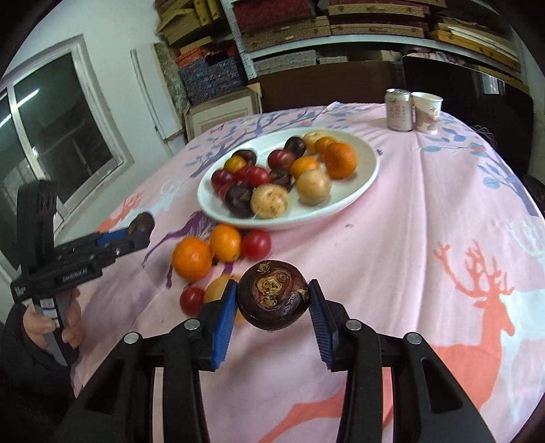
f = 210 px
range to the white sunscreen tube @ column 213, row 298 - white sunscreen tube not visible
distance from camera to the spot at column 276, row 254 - 21.1 cm
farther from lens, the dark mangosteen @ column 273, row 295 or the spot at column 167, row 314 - the spot at column 167, row 314
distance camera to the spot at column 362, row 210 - 22.1 cm
